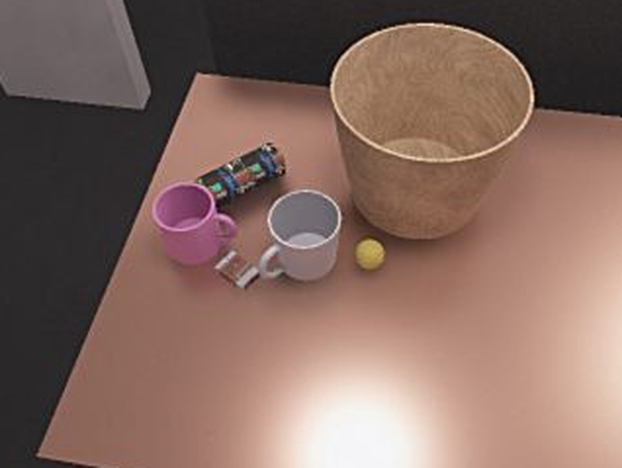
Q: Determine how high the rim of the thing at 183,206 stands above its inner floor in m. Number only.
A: 0.074
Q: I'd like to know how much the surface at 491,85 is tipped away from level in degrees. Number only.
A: 82
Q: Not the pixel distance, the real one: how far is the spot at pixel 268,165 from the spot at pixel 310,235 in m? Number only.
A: 0.122
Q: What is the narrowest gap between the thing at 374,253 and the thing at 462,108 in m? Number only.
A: 0.033
